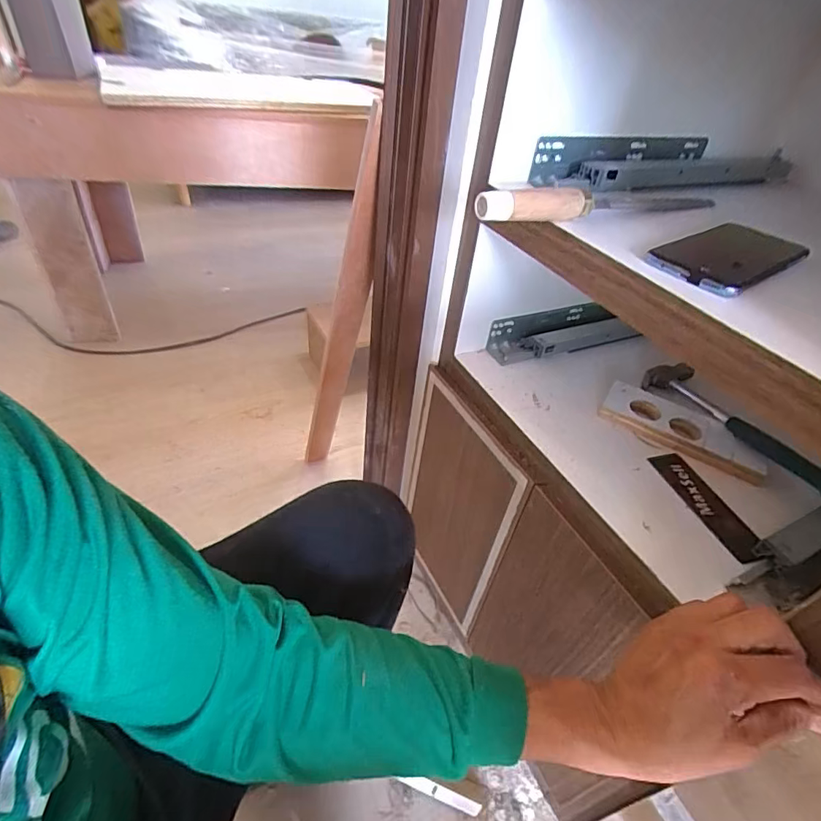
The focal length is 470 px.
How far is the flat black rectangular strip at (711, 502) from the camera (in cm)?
47.8
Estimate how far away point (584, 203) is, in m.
0.425
